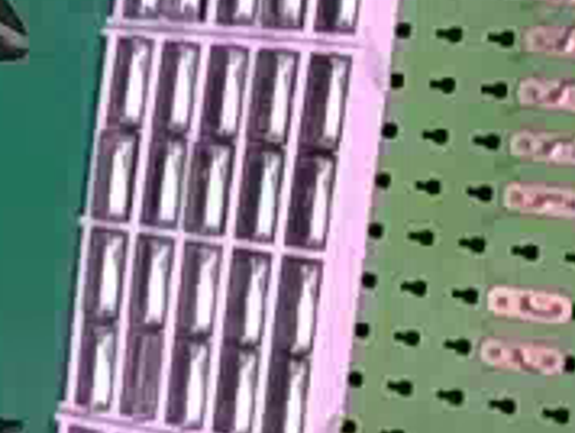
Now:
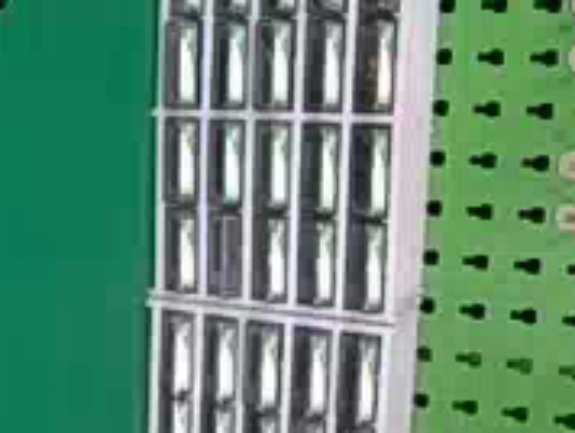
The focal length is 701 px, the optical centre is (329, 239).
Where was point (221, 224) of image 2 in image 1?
[140, 342]
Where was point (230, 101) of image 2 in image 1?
[161, 219]
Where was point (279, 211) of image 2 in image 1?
[202, 337]
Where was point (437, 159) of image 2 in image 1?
[369, 282]
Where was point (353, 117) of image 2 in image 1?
[285, 250]
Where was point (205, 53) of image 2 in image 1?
[139, 167]
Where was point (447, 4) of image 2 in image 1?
[389, 130]
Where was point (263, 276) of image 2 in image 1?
[179, 401]
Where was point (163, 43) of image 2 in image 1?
[96, 152]
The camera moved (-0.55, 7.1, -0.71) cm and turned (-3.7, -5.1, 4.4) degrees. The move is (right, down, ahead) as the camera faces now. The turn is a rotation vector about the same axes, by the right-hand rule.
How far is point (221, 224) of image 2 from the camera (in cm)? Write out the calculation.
Same point in image 1: (140, 342)
Lens distortion: small
With the camera's turn undone = (140, 342) rotated by (3.7, 5.1, -4.4) degrees = (213, 306)
Parallax in y = 306 − 224 = 82 px
Pixels from centre = 306 − 239 = 67 px
Depth = (focal length × move down − pixels from centre × move ahead) / parallax = (701 × 7.1 − 67 × (-0.71)) / 82 = (4977.1 − (-47.57)) / 82 = 5024.67 / 82 = 61.3 cm
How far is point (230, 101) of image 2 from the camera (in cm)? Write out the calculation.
Same point in image 1: (161, 219)
Lens distortion: small
With the camera's turn undone = (161, 219) rotated by (3.7, 5.1, -4.4) degrees = (223, 185)
Parallax in y = 185 − 101 = 84 px
Pixels from centre = 185 − 239 = -54 px
Depth = (focal length × move down − pixels from centre × move ahead) / parallax = (701 × 7.1 − (-54) × (-0.71)) / 84 = (4977.1 − 38.34) / 84 = 4938.76 / 84 = 58.8 cm
